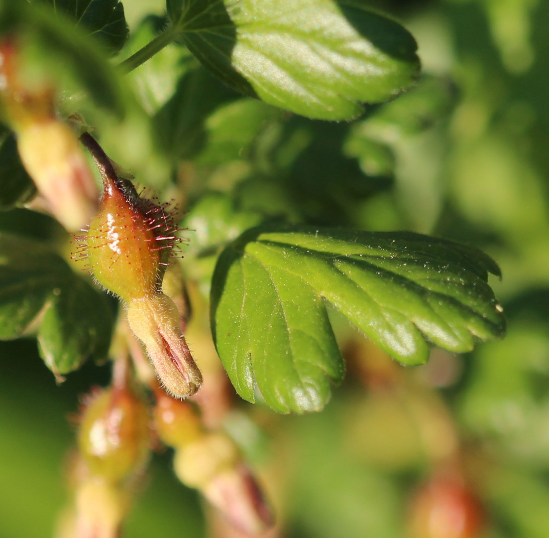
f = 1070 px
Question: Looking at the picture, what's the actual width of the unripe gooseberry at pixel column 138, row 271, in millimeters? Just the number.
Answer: 5

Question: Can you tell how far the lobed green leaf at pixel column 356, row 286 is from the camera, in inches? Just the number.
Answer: 3

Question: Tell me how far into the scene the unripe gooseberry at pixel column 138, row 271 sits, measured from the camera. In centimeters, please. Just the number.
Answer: 7

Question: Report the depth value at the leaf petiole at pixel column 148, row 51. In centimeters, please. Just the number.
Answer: 7

